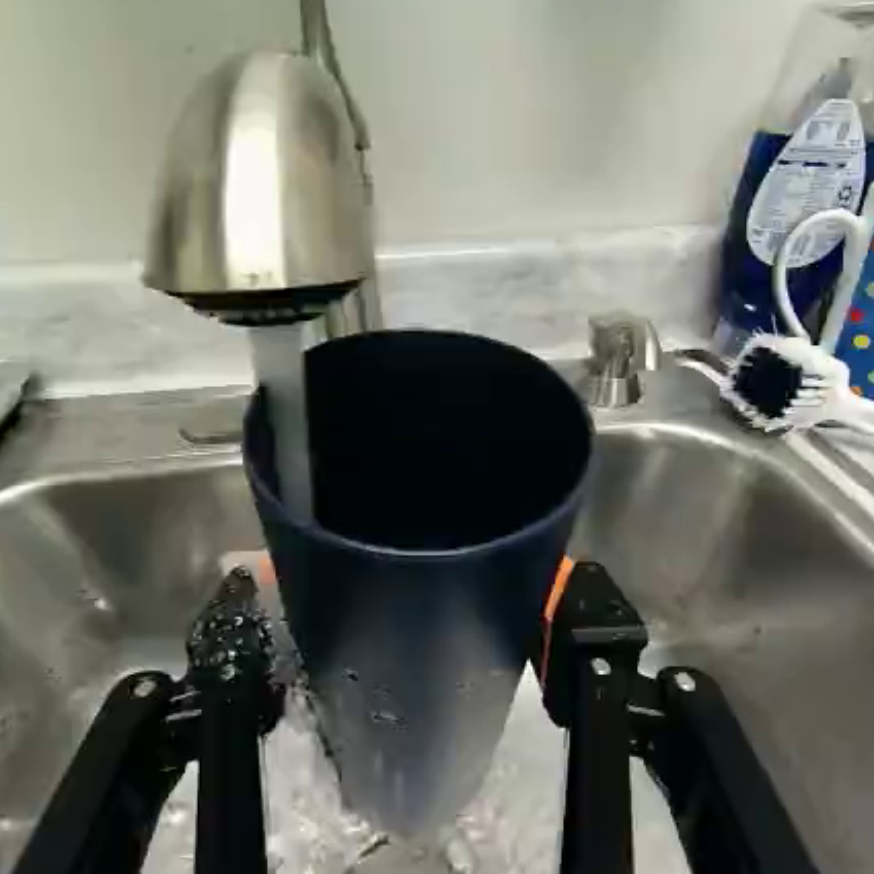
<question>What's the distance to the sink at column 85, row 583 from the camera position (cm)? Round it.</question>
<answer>Around 35 cm</answer>
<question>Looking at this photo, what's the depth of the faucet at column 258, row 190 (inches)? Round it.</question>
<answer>Around 4 in</answer>
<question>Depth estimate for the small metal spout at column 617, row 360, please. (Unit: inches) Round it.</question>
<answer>Around 14 in</answer>
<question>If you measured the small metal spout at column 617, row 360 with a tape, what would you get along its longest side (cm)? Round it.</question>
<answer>Around 7 cm</answer>
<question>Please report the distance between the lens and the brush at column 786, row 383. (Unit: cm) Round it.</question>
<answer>Around 31 cm</answer>
